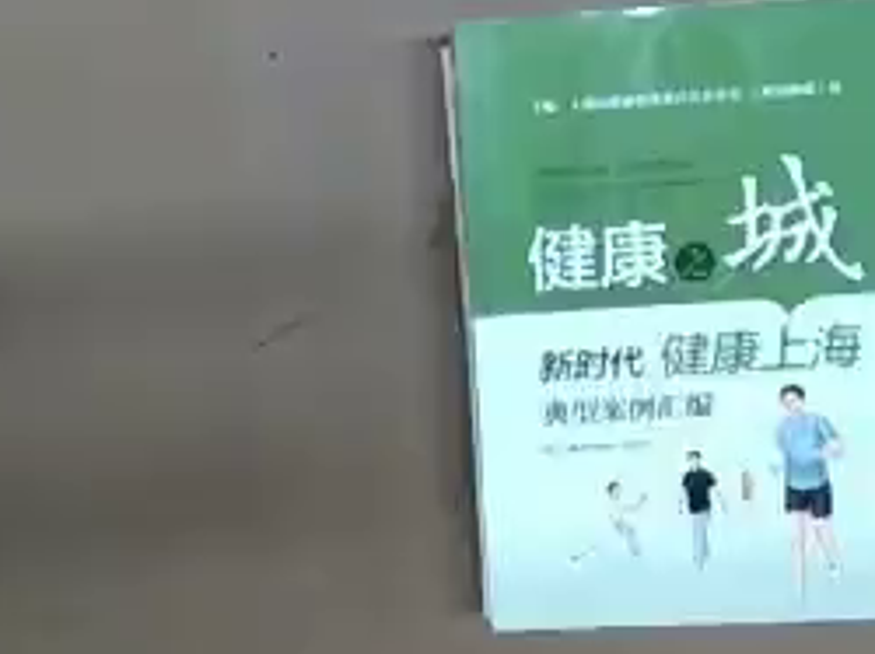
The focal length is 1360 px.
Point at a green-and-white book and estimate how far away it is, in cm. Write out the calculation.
Pixel: (698, 309)
Endpoints: (680, 4), (700, 623)
Size in the image = sqrt((700 - 680)**2 + (623 - 4)**2) = 619 px
Real size ~ 24.0 cm
Distance from the camera = focal length * real size / size in the image = 1360 * 24.0 / 619 = 52.7 cm
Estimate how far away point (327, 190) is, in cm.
56.2
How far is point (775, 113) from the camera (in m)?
0.507
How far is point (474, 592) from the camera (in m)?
0.577
